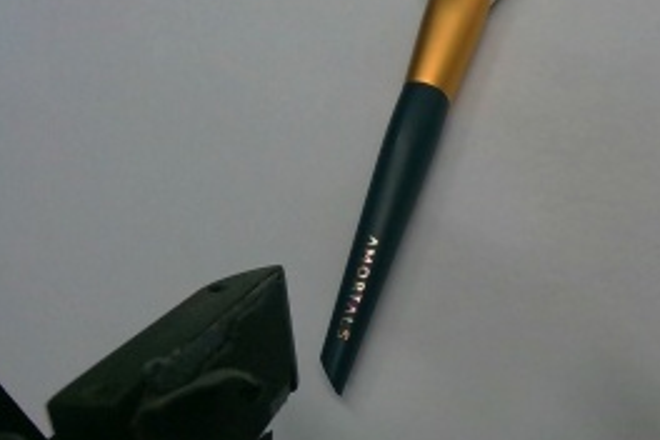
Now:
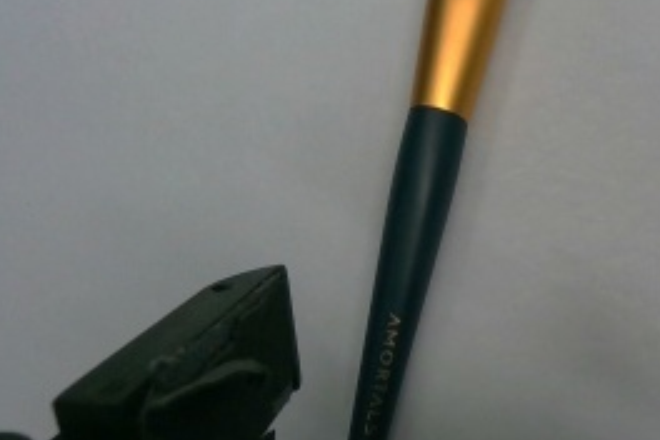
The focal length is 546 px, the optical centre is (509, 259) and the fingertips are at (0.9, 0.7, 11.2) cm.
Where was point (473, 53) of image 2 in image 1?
[459, 48]
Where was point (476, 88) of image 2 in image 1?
[460, 77]
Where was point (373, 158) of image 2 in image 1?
[373, 135]
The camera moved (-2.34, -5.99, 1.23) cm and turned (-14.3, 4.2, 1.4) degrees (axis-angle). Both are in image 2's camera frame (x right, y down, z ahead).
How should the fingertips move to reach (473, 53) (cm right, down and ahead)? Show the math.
Match in image 1: (459, 48)
Lens distortion: small
With the camera's turn undone = (459, 48) rotated by (14.3, -4.2, -1.4) degrees = (400, -131)
Parallax in y = -131 − 53 = -184 px
Pixels from centre = -131 − 259 = -390 px
Depth = (focal length × move down − pixels from centre × move ahead) ÷ parallax = (546 × (-5.99) − (-390) × 1.23) ÷ (-184) = (-3270.54 − (-479.7)) ÷ (-184) = -2790.84 ÷ (-184) = 15.2 cm
Right of the camera = (x − centre x) × depth ÷ focal length = (473 − 509) × 15.2 ÷ 546 = -1.0 cm
Down from the camera = (y − centre y) × depth ÷ focal length = (53 − 259) × 15.2 ÷ 546 = -5.7 cm
From the fingertips = (right, down, depth) − fingertips = (-1.0, -5.7, 15.2) − (0.9, 0.7, 11.2) = (-1.9, -6.4, 4.0) cm
Would the fingertips close on that exact spot? no
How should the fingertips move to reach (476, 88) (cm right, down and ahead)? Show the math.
Match in image 1: (460, 77)
Lens distortion: small
With the camera's turn undone = (460, 77) rotated by (14.3, -4.2, -1.4) degrees = (403, -93)
Parallax in y = -93 − 88 = -181 px
Pixels from centre = -93 − 259 = -352 px
Depth = (focal length × move down − pixels from centre × move ahead) ÷ parallax = (546 × (-5.99) − (-352) × 1.23) ÷ (-181) = (-3270.54 − (-432.96)) ÷ (-181) = -2837.58 ÷ (-181) = 15.7 cm
Right of the camera = (x − centre x) × depth ÷ focal length = (476 − 509) × 15.7 ÷ 546 = -0.9 cm
Down from the camera = (y − centre y) × depth ÷ focal length = (88 − 259) × 15.7 ÷ 546 = -4.9 cm
From the fingertips = (right, down, depth) − fingertips = (-0.9, -4.9, 15.7) − (0.9, 0.7, 11.2) = (-1.8, -5.6, 4.5) cm
Would the fingertips close on that exact spot? no
